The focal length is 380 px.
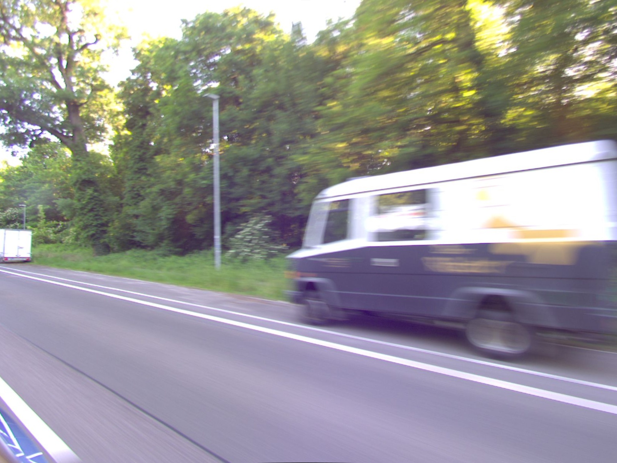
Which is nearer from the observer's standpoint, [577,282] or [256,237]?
[577,282]

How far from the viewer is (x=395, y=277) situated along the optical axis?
5.97 metres

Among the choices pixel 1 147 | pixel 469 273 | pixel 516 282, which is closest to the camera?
pixel 516 282

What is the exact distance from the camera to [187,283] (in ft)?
45.9

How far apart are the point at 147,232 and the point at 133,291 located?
1615 centimetres

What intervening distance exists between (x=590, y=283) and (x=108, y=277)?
18159mm

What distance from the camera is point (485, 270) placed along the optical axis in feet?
16.7

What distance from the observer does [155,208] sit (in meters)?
28.2

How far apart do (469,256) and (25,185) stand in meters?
65.2

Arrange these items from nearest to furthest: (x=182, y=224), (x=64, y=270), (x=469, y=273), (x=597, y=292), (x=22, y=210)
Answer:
(x=597, y=292)
(x=469, y=273)
(x=64, y=270)
(x=182, y=224)
(x=22, y=210)

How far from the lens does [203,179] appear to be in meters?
20.3

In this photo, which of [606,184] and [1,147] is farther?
[1,147]

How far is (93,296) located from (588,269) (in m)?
11.1

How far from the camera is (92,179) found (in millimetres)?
30309

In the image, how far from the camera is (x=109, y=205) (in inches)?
1244

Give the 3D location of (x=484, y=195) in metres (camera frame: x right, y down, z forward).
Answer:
(2.39, -0.47, 5.25)

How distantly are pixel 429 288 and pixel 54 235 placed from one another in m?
53.5

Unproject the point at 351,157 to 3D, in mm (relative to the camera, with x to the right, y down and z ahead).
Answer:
(1733, -2860, 15320)

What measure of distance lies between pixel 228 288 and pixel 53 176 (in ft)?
156

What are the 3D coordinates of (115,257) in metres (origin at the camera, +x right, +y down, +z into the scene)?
(-14.04, 1.84, 28.00)

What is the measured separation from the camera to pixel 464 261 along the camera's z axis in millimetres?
5313

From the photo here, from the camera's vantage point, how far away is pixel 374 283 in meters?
6.24

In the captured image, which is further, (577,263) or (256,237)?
(256,237)
